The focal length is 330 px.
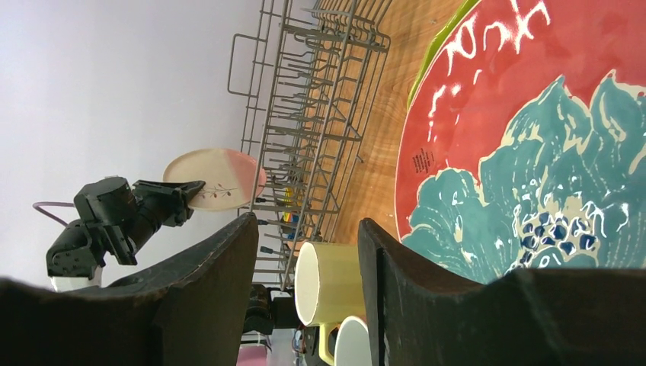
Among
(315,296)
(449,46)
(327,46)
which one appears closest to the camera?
(449,46)

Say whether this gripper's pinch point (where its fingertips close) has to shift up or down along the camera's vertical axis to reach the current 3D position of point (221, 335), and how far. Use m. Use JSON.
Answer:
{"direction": "down", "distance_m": 0.028}

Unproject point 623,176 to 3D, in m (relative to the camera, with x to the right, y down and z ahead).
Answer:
(0.127, -0.002, 0.135)

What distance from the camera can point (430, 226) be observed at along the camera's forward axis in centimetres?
24.6

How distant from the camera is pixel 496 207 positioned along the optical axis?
196 millimetres

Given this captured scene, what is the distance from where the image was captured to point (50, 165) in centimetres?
78.7

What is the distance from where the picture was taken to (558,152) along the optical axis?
16.3 cm

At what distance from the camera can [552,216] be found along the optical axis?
0.162 meters

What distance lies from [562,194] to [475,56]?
4.28 inches

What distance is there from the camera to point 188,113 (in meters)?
0.854

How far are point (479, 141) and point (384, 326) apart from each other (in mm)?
174

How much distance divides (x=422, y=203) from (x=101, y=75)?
0.853 m

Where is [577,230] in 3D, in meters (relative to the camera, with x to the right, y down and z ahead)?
(0.119, 0.023, 0.149)

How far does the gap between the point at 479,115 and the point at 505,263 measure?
0.097 metres

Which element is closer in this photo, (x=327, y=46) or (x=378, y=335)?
(x=378, y=335)

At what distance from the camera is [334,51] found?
2.234 feet

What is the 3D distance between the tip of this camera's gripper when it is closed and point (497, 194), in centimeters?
12.4

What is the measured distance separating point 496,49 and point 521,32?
0.018m

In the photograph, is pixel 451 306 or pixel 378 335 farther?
pixel 378 335

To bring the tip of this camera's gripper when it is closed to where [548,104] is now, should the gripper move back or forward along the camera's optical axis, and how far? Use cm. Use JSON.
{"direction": "forward", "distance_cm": 2.2}

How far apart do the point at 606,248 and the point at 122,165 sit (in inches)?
36.92

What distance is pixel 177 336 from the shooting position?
0.223 ft

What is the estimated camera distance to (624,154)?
13.6 cm

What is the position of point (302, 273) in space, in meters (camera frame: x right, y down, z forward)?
(-0.019, 0.105, 0.370)

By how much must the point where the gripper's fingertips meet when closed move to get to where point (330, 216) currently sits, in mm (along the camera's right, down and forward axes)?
(26, 49, 464)

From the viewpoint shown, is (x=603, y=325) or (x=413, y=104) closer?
(x=603, y=325)

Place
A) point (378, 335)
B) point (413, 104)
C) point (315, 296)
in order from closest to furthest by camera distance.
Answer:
point (378, 335)
point (413, 104)
point (315, 296)
